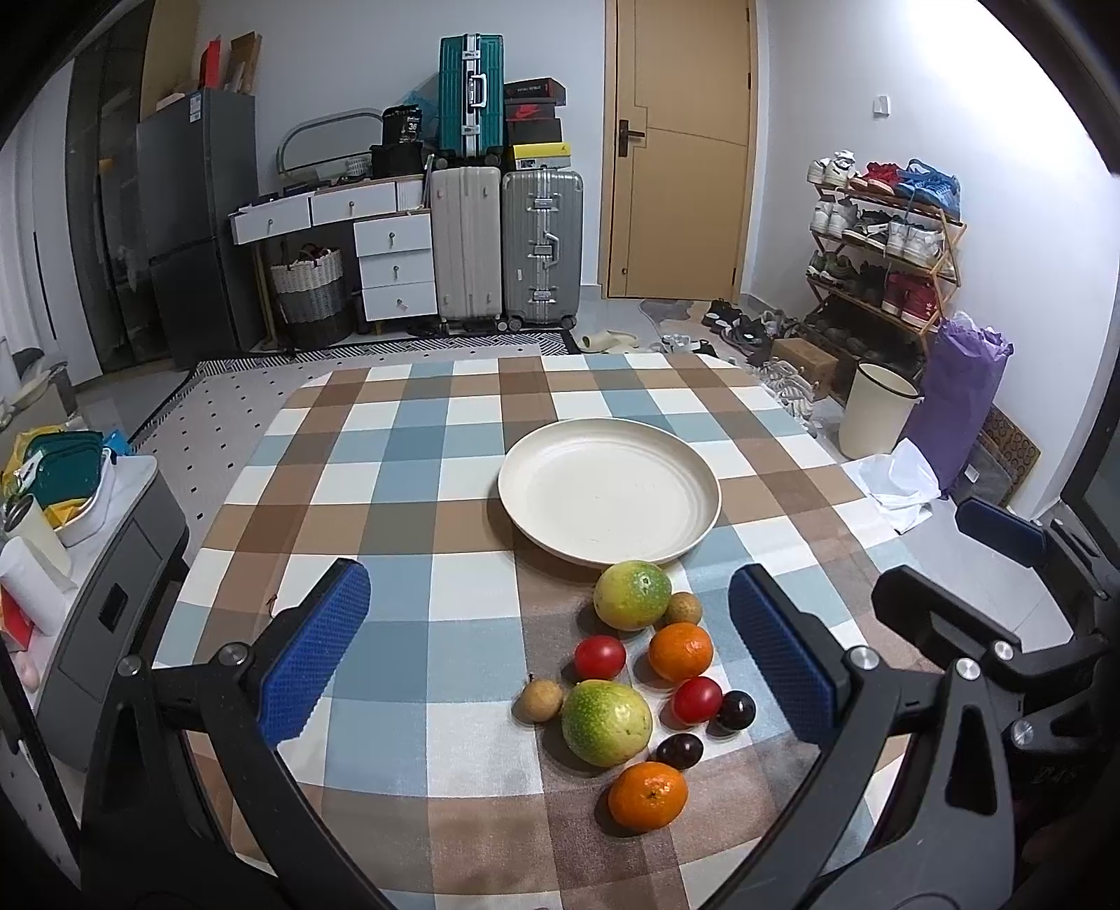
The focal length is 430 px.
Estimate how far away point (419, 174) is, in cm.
176.1
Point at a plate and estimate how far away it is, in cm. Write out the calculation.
Location: (600, 491)
Edges: (499, 492), (720, 492)
Span in pixels = 720 - 499 = 221 px
Real span ~ 24.0 cm
Depth = focal length * real span / span in pixels = 430 * 24.0 / 221 = 46.7 cm
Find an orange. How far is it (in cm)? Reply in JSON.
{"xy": [682, 646], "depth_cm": 27.9}
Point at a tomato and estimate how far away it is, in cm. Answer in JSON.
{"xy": [600, 655], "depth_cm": 28.4}
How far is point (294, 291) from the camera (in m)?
1.93
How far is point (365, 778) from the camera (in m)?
0.21
